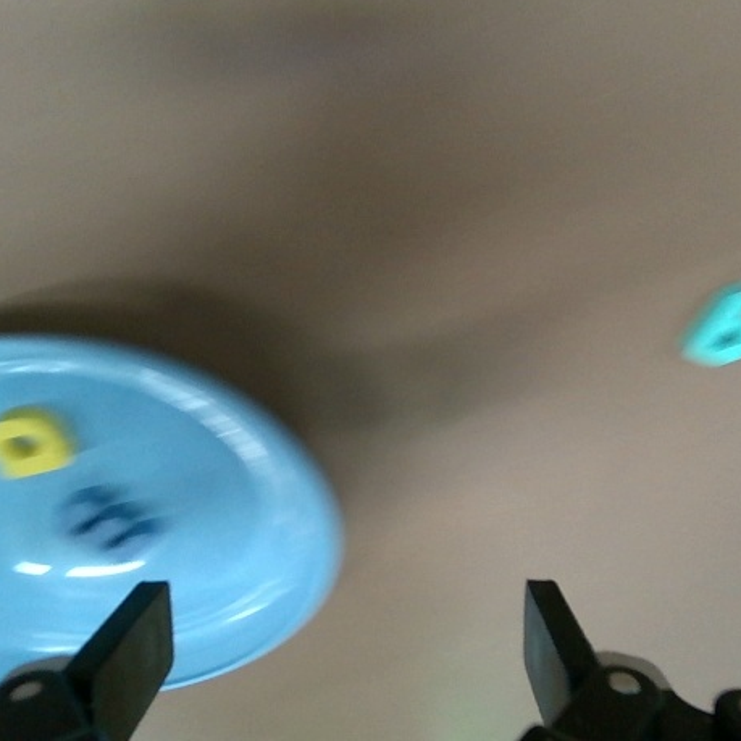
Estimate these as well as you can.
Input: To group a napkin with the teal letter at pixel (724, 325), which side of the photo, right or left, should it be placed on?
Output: Right
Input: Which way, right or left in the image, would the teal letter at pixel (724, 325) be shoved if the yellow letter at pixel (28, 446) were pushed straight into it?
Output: Right
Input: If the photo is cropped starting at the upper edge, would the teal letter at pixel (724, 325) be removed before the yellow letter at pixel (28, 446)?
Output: Yes
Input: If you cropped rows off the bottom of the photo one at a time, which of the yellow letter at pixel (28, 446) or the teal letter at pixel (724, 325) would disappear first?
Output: The yellow letter
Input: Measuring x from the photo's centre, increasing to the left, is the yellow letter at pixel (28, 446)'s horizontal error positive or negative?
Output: Positive
